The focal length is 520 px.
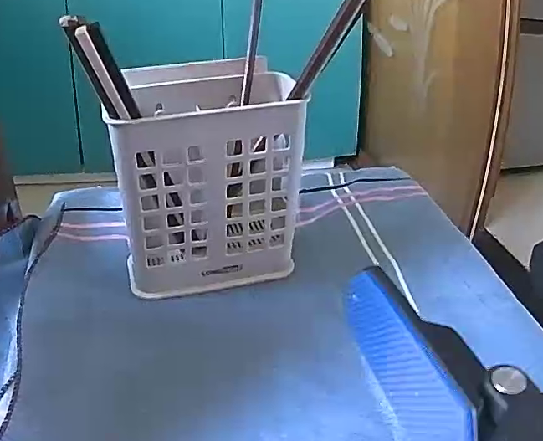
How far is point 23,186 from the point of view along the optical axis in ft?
4.645

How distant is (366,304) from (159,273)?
0.991ft

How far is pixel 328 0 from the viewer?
4.521 ft

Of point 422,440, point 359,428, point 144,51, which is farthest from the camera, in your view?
point 144,51

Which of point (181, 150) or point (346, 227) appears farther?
point (346, 227)

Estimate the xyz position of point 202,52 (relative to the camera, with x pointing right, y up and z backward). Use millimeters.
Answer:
(-185, 465, -1361)

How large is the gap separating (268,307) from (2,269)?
8.97 inches

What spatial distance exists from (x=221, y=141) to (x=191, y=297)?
0.442 ft

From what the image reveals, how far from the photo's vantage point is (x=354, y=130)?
1.611 metres

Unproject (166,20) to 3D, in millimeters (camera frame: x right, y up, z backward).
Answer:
(-271, 539, -1291)

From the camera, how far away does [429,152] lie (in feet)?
4.077

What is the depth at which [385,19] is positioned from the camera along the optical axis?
135.8 cm

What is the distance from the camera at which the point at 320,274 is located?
43.8 centimetres

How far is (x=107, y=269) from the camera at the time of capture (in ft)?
1.394

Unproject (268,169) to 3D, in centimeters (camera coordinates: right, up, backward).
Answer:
(-0.2, 3.7, -37.7)

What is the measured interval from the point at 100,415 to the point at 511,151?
1.636 metres

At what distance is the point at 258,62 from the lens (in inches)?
16.15

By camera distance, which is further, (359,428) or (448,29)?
(448,29)

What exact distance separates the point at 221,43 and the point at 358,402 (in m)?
1.224

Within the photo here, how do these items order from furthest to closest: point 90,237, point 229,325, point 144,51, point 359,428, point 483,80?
point 144,51, point 483,80, point 90,237, point 229,325, point 359,428

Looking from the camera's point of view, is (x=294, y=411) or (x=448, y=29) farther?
(x=448, y=29)

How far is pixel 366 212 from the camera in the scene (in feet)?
1.623

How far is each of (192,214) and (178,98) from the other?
94 millimetres
